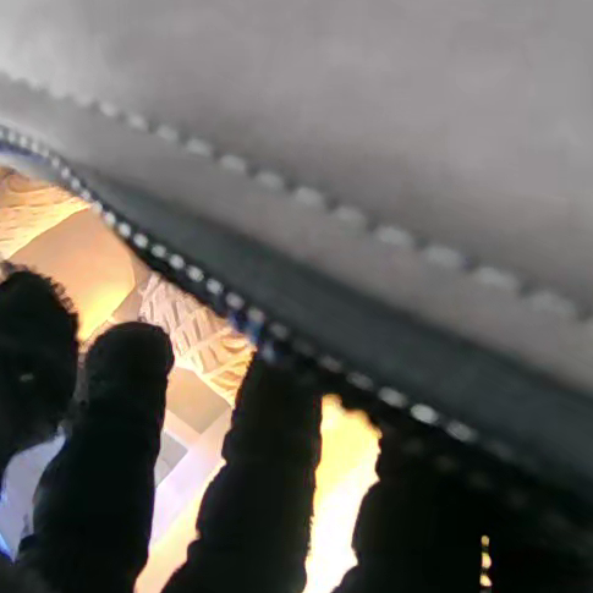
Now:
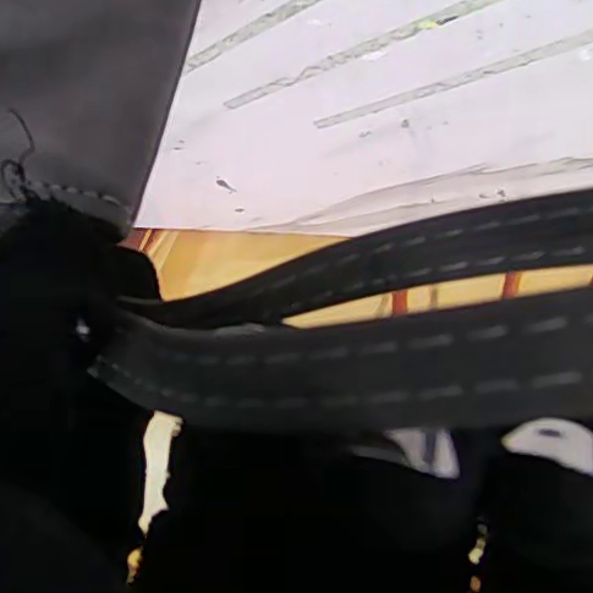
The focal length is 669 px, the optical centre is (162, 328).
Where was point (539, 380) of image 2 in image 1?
on the gripper
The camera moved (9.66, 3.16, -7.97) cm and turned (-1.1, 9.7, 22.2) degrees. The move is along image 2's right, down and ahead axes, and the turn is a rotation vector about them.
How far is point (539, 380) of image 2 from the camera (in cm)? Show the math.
Match in image 1: it moves with the camera, so can't triangulate
Depth by eye ≈ 7.1 cm
